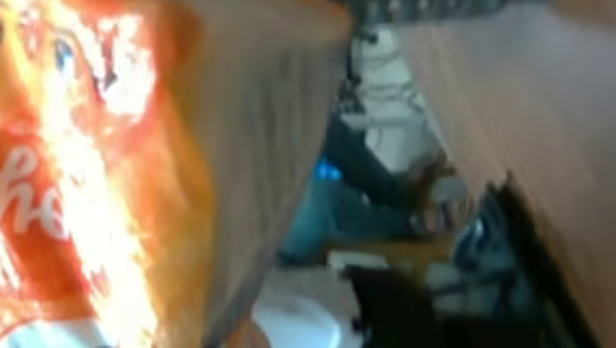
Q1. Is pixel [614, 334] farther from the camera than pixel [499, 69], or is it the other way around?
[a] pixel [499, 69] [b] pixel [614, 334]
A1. [a] pixel [499, 69]

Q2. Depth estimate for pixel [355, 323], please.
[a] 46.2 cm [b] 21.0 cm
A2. [a] 46.2 cm

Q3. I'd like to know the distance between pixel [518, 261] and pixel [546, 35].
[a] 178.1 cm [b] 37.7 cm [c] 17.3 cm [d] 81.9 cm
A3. [c] 17.3 cm

